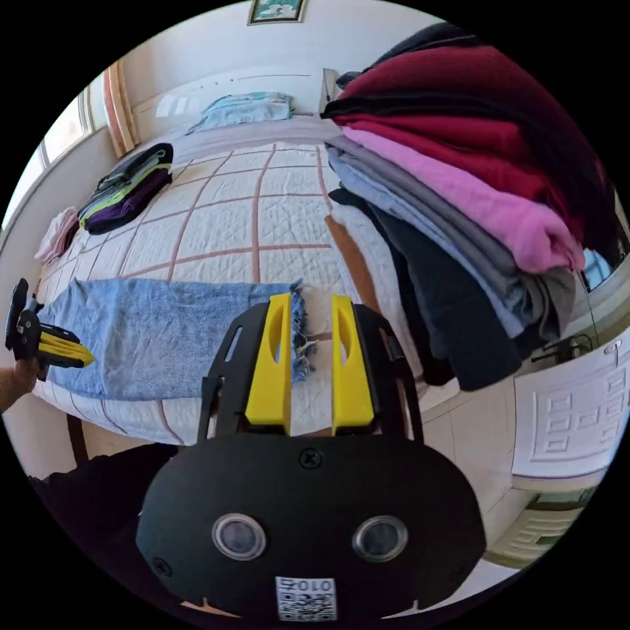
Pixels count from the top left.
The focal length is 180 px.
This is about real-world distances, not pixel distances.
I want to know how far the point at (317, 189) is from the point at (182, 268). 393 mm
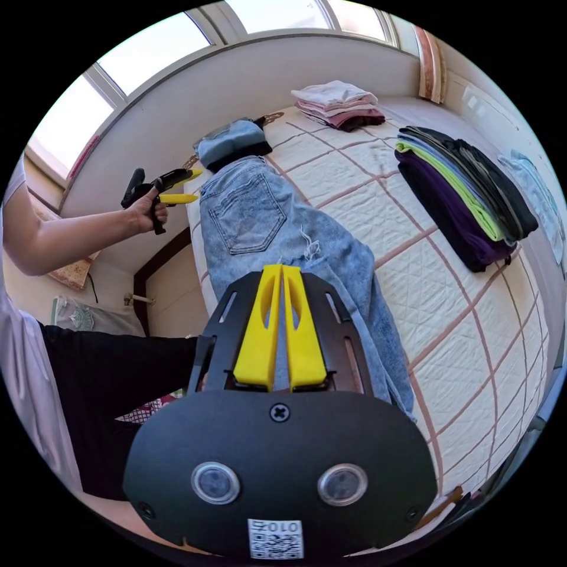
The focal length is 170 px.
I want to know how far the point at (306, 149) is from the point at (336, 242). 405 mm
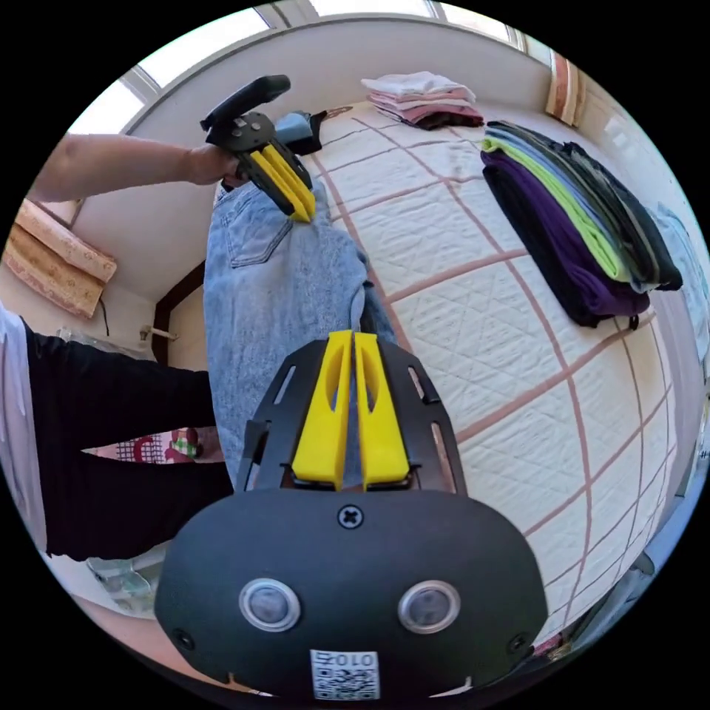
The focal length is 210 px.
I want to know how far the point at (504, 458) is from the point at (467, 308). 189 mm
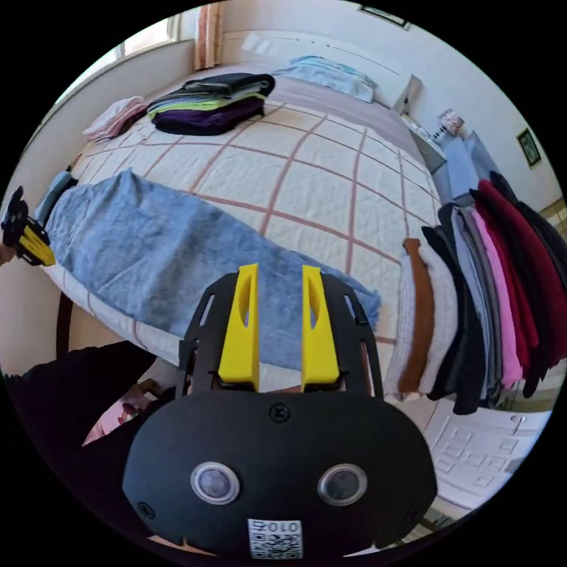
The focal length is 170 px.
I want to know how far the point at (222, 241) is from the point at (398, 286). 384 mm
